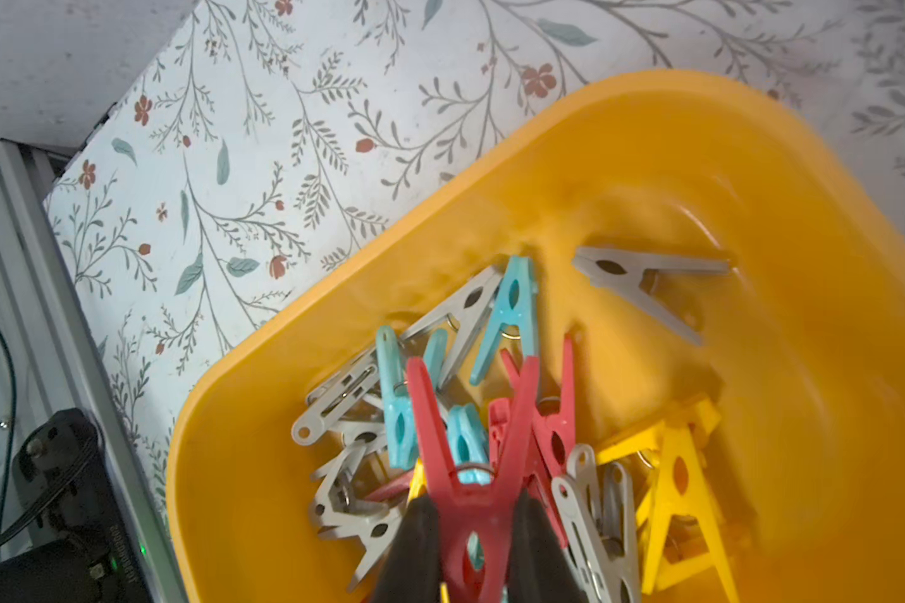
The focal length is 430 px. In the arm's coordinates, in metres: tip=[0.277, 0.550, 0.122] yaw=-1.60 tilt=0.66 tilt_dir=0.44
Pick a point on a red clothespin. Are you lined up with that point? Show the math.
Red clothespin: pixel (473, 503)
Going straight down, the gripper lands at: (475, 526)
Offset right in the image ≈ 0.002 m
Offset up in the image ≈ 0.008 m
Image right, in the arm's axes = (cos(yaw), sin(yaw)) = (cos(-1.60), sin(-1.60)) = (-0.029, -1.000)
Image up, in the arm's axes = (-sin(yaw), cos(yaw)) = (1.000, -0.029)
Move = offset right · image right + offset up · image up = 0.002 · (-0.029, -1.000) + 0.008 · (1.000, -0.029) = (0.008, -0.002) m
New position = tip + move = (0.277, 0.550) + (0.008, -0.002) = (0.285, 0.548) m
Distance to move = √(0.008² + (-0.002)²) = 0.008 m
Lined up (within 0.02 m)? 0.008 < 0.02, so yes
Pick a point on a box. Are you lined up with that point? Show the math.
Box: pixel (857, 371)
Going straight down, the gripper lands at: (475, 526)
Offset right in the image ≈ 0.105 m
Offset up in the image ≈ 0.030 m
Image right, in the arm's axes = (cos(yaw), sin(yaw)) = (cos(-1.60), sin(-1.60)) = (-0.029, -1.000)
Image up, in the arm's axes = (-sin(yaw), cos(yaw)) = (1.000, -0.029)
Move = offset right · image right + offset up · image up = 0.105 · (-0.029, -1.000) + 0.030 · (1.000, -0.029) = (0.027, -0.106) m
New position = tip + move = (0.277, 0.550) + (0.027, -0.106) = (0.304, 0.444) m
Distance to move = √(0.027² + (-0.106)²) = 0.109 m
Lined up (within 0.02 m)? 0.109 ≥ 0.02, so no
